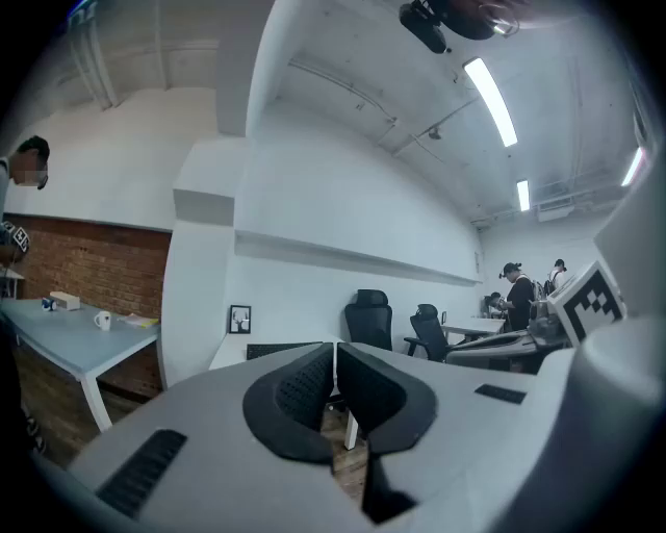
Query: Camera distance of the surface at column 288, row 245? Answer in a sentence.
Result: The camera's distance to the surface at column 288, row 245 comes out to 1.26 metres.
Query: Distance of the surface at column 386, row 220 from the lens? Answer in a sentence.
Result: The surface at column 386, row 220 has a depth from the camera of 1.64 metres.
Query: How far back from the lens is the surface at column 342, row 165? Answer in a sentence.
Result: The surface at column 342, row 165 appears at a camera distance of 1.44 metres.
Query: I need to know: is the surface at column 213, row 335 over 0.34 metres from the camera? True or false?
Result: true
Query: Please tell me the depth of the surface at column 235, row 220 as seen from the camera. Answer in a sentence.
Result: The camera is separated from the surface at column 235, row 220 by 0.92 metres.
